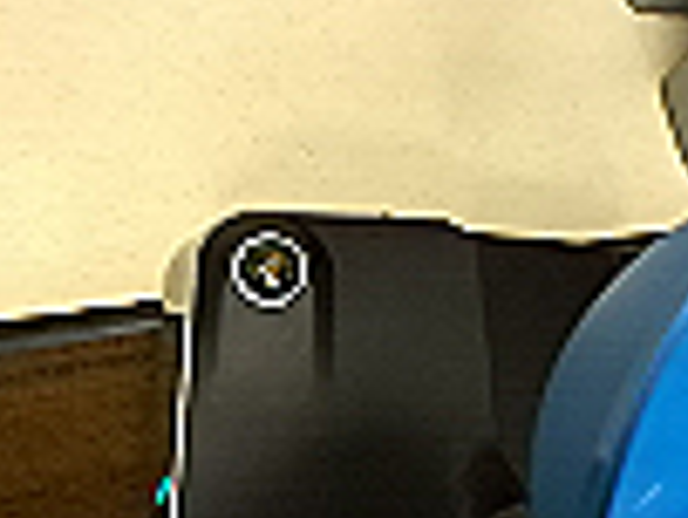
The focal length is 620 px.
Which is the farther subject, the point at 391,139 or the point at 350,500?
the point at 391,139

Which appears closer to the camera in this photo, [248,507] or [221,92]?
[248,507]

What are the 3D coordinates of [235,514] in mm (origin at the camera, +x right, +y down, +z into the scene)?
(-72, 173, 428)

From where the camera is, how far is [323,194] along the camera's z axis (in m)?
0.78

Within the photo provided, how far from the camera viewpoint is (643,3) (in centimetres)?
96.8

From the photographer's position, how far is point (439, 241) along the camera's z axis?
528 mm

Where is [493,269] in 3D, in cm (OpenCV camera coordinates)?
(14.6, 1.0, 58.7)

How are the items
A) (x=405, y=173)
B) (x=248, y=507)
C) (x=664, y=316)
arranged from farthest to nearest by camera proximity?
(x=405, y=173)
(x=248, y=507)
(x=664, y=316)

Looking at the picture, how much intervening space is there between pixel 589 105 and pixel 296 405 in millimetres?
669

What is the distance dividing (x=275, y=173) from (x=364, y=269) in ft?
0.99

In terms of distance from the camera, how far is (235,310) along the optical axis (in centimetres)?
47.3

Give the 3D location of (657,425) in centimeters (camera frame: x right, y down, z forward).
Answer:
(8.5, 4.6, 15.8)

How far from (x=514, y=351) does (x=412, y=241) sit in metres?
0.13

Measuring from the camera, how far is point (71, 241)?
2.151 ft

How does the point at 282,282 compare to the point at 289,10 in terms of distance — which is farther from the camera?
the point at 289,10

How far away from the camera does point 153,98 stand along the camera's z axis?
756 millimetres

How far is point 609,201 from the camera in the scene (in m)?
0.89

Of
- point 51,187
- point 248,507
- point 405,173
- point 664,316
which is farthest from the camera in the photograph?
point 405,173

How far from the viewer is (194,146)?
737 mm

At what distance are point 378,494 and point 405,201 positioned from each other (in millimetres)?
481

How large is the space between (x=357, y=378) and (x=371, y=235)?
0.388 ft

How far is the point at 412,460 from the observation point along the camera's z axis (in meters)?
0.46

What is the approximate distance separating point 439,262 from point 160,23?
1.737 ft
